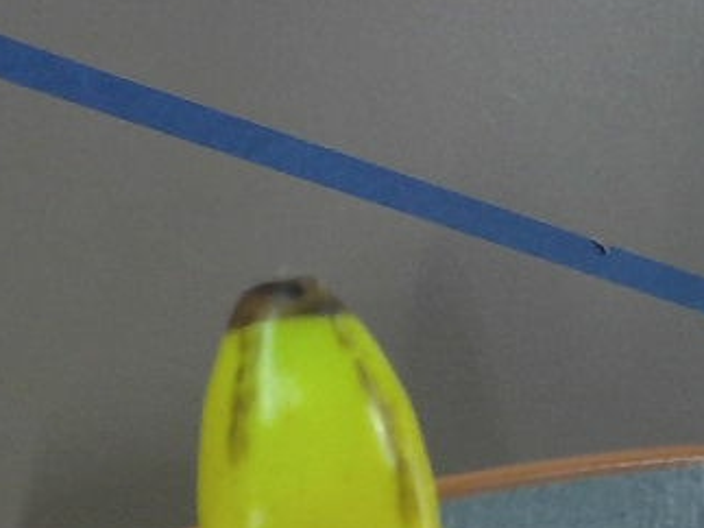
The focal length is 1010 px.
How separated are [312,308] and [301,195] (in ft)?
0.383

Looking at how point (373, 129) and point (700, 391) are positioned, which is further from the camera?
point (700, 391)

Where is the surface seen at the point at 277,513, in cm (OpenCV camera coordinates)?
(-1.0, 3.3, 13.2)

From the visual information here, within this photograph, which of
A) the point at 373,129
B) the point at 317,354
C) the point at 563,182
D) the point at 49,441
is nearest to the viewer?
the point at 317,354

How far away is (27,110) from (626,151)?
16.9 centimetres

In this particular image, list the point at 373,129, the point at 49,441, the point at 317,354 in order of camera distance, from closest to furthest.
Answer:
the point at 317,354, the point at 49,441, the point at 373,129

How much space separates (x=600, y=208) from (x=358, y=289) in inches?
3.09

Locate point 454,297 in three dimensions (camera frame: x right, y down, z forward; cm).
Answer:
(2.7, 0.9, 27.5)

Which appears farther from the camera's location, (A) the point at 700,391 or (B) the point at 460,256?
(A) the point at 700,391

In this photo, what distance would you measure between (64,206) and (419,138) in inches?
3.80

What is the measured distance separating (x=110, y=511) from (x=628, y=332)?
153mm

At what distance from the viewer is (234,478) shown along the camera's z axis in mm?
135

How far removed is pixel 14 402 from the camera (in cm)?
23.0

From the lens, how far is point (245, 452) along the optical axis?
0.135 metres

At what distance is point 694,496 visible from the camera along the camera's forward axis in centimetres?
22.1

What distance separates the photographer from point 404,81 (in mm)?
275

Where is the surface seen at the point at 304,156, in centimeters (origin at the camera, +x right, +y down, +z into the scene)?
(-1.2, -2.8, 26.2)

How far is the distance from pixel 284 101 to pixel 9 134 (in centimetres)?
7.0

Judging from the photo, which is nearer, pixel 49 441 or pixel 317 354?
pixel 317 354

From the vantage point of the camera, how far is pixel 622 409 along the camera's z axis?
291mm

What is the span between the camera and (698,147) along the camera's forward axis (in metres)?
0.310

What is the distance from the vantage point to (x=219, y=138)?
0.834 ft

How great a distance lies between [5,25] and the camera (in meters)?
0.237
